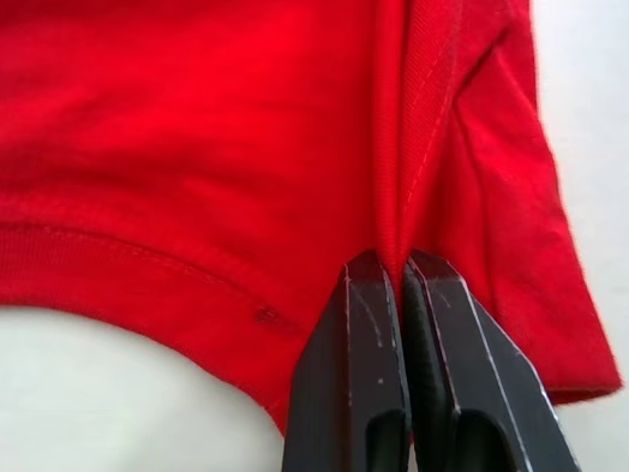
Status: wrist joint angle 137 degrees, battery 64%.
Q: Range to pixel 225,132?
A: 10.4 cm
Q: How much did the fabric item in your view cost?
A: I can't tell its price from the photo.
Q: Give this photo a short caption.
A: Black gripper pinching red fabric
Q: Along the viewing direction, how far away is the cloth at 313,119?
A: 10.9 cm
Q: Tell me if pixel 501,369 is beyond 3 cm from the camera. True or false?
A: true
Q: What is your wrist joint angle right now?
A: 137 degrees
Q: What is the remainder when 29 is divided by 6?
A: The remainder is 5.
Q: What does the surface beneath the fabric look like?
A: It is a plain, whitish surface.
